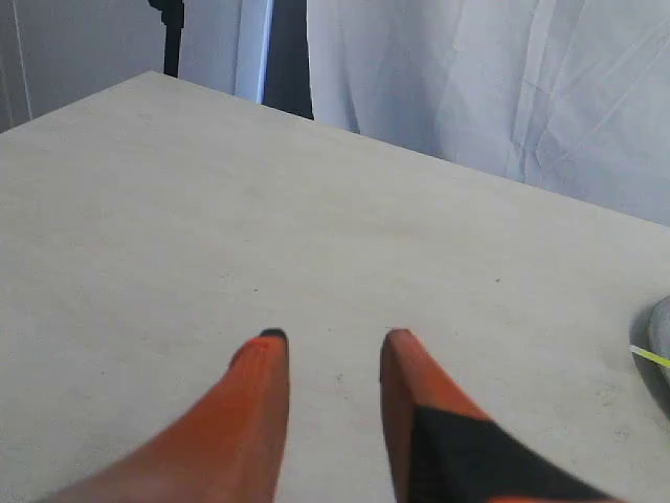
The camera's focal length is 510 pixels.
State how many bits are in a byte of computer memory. Eight bits
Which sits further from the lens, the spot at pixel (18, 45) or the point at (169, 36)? The spot at pixel (18, 45)
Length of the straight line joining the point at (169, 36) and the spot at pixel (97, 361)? 53.7 centimetres
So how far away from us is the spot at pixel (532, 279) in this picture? 45.7 centimetres
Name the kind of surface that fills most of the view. A pale, mostly bare tabletop
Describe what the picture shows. Two orange gripper fingers reach over a pale, mostly empty tabletop, with a rounded grey object with a yellow strip partly in view at the right edge and a whitish curtain-like sheet behind.
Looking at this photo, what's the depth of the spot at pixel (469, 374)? 35.5 centimetres
